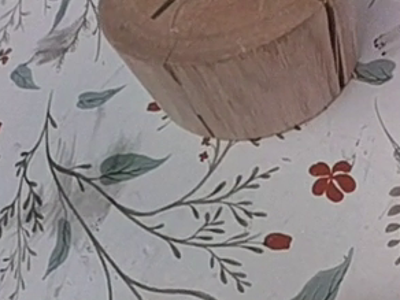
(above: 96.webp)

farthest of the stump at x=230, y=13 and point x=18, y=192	Point x=18, y=192
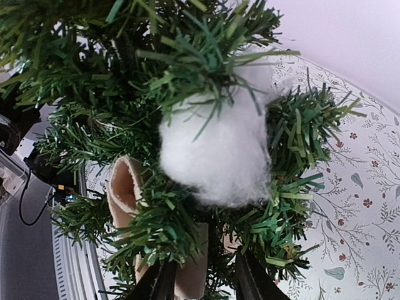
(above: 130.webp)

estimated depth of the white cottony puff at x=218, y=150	5 cm
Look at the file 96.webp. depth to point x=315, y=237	15 cm
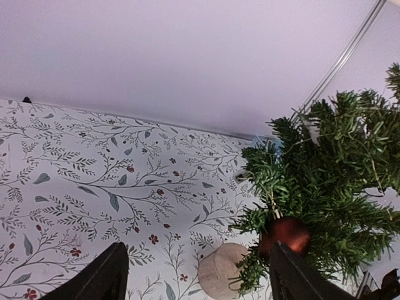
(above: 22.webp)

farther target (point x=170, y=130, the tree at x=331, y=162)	Point x=170, y=130
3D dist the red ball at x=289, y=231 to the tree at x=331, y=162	7 cm
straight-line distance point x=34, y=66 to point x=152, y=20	28 cm
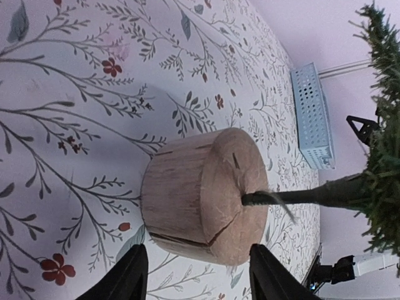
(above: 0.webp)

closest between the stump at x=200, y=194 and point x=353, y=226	The stump at x=200, y=194
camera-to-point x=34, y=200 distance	8 cm
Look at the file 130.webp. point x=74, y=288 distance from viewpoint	32 cm
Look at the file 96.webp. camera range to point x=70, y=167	21 cm
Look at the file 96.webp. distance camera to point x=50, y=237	19 cm
